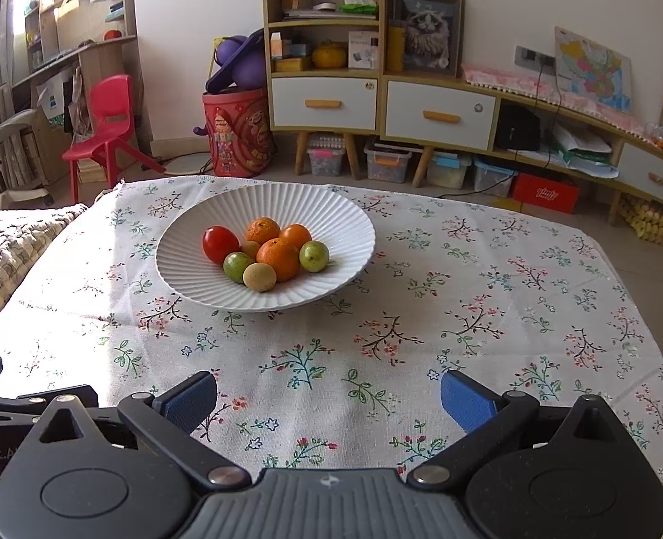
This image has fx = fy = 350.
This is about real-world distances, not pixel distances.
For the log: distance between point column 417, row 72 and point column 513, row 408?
The 3D distance between point column 417, row 72 and point column 513, row 408 comes to 129.3cm.
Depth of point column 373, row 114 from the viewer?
The distance between the lens and point column 373, row 114 is 109.1cm.
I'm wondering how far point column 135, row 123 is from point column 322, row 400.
The straight-line distance between point column 322, row 400 and point column 135, row 123 is 189.3cm.
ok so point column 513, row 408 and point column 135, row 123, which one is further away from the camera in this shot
Between point column 513, row 408 and point column 135, row 123, the greater distance from the camera belongs to point column 135, row 123.
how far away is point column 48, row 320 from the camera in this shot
Point column 48, row 320 lies at roughly 27.7cm from the camera.
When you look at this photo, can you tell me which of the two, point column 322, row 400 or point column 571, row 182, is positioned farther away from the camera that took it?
Comparing how far point column 322, row 400 and point column 571, row 182 are from the camera, the farther is point column 571, row 182.
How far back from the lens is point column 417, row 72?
Point column 417, row 72 is at a depth of 109.3cm.
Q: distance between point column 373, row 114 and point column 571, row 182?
The distance from point column 373, row 114 to point column 571, row 182 is 81.9cm.
